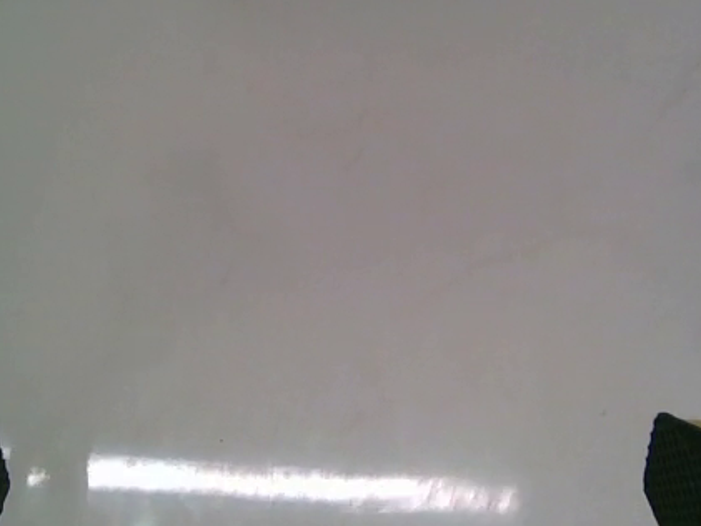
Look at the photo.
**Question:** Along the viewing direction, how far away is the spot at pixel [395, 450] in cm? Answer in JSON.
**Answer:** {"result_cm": 31.6}

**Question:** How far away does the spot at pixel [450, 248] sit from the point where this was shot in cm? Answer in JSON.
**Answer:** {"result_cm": 30.8}

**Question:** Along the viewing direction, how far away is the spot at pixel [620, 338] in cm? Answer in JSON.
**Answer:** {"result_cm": 33.6}

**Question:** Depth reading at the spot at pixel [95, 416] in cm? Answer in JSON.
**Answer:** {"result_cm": 28.2}

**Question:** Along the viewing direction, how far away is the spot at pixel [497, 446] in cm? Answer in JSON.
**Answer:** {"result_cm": 32.8}

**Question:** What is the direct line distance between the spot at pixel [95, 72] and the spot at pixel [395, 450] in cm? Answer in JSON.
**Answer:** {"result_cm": 21.6}

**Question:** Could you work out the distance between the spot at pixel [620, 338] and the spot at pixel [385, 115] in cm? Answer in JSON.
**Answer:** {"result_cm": 16.2}

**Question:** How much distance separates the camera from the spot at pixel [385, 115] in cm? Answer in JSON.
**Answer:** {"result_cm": 29.3}

